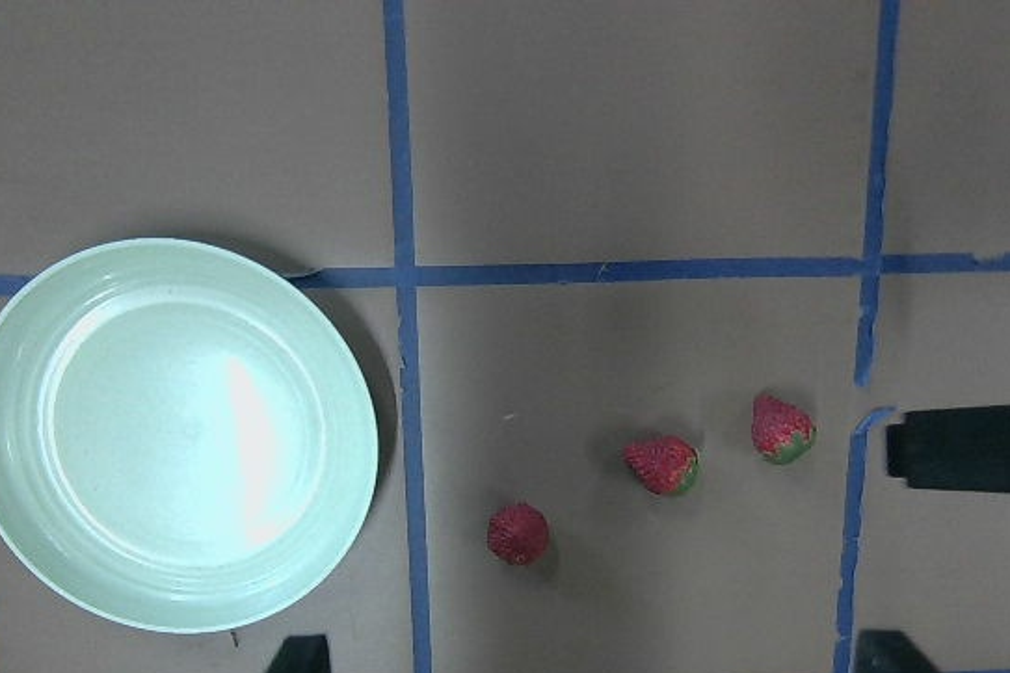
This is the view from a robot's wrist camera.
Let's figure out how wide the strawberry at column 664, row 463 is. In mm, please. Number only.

35

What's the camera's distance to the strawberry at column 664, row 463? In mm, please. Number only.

437

